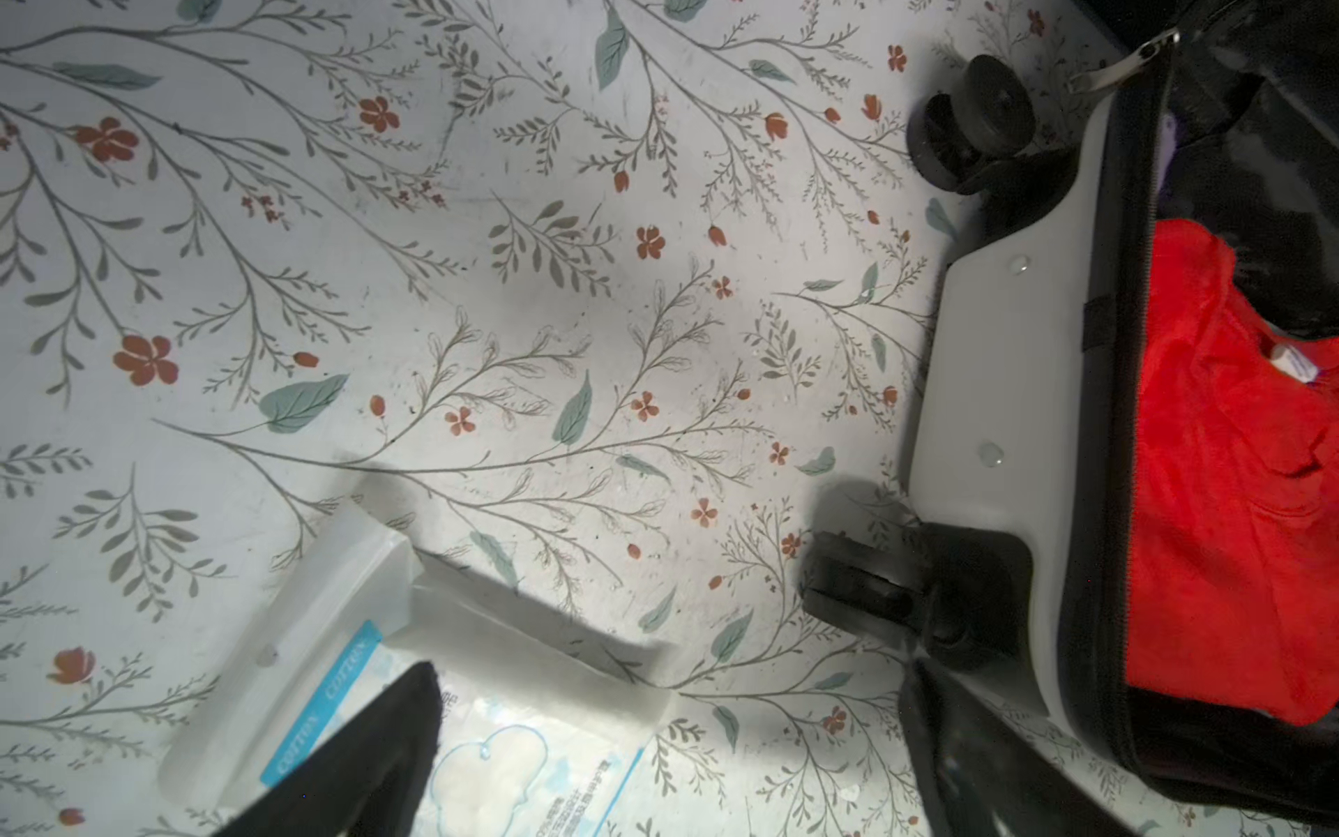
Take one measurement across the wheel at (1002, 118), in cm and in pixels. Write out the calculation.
Real size ≈ 5.4 cm
Opposite edges: (960, 76), (1027, 143)
Size in the image = √((1027 − 960)² + (143 − 76)²) = 95 px
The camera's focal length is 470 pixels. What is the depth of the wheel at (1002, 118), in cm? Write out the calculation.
Depth = focal length × real size ÷ size in the image = 470 × 5.4 ÷ 95 = 26.7 cm
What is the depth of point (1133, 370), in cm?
19.3
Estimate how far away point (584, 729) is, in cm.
19.5
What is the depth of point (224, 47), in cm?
18.5
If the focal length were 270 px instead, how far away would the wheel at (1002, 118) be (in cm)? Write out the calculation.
Depth = focal length × real size ÷ size in the image = 270 × 5.4 ÷ 95 = 15.3 cm
